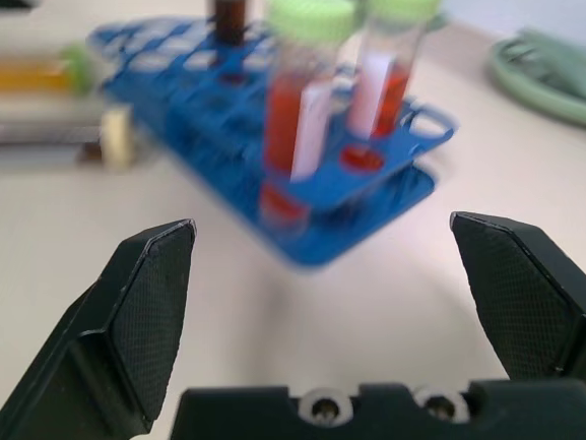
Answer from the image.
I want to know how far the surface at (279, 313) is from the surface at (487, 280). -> Going straight from the surface at (279, 313) to the surface at (487, 280) covers 10.8 centimeters.
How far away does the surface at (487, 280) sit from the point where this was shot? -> The distance from the camera to the surface at (487, 280) is 8.7 centimeters.
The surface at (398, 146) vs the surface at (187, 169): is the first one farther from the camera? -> No
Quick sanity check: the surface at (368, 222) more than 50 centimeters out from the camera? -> No
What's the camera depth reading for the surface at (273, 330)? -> The distance from the camera to the surface at (273, 330) is 17.3 centimeters.
